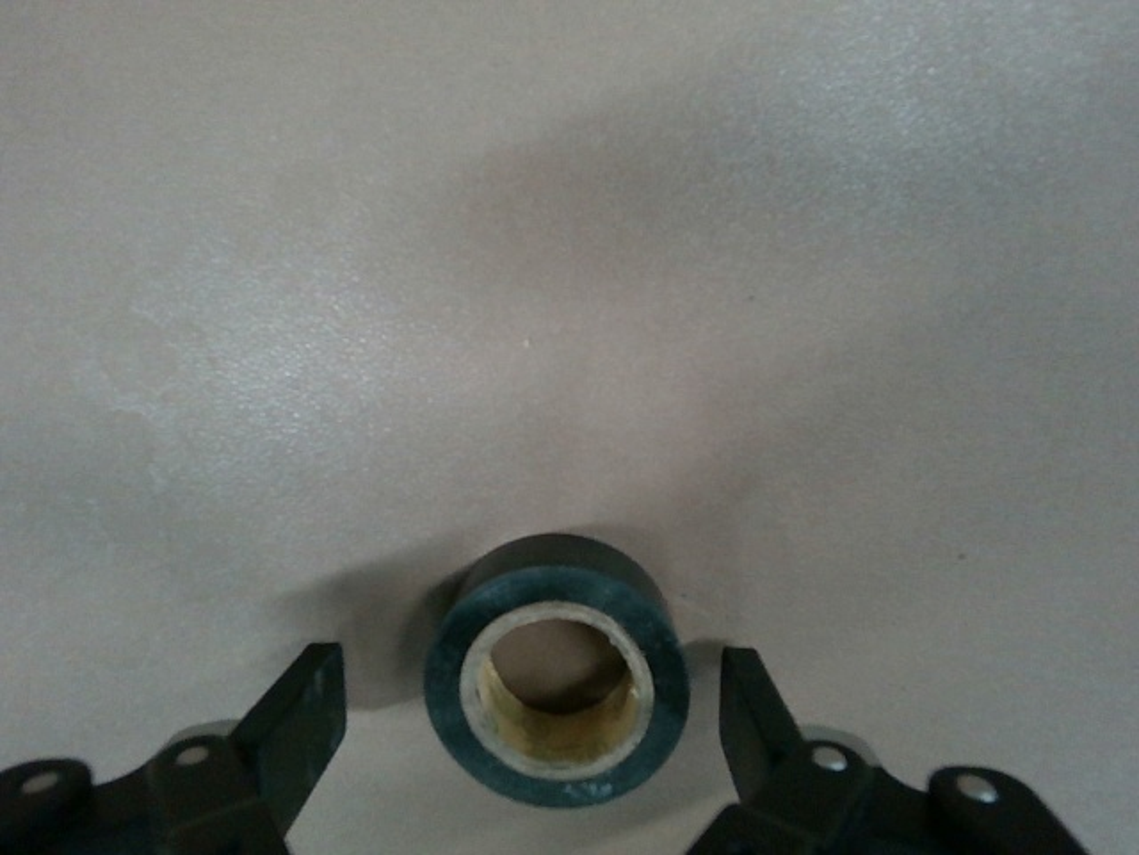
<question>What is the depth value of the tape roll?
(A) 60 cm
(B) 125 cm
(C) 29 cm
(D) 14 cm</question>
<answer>D</answer>
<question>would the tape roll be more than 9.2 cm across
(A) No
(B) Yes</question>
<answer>A</answer>
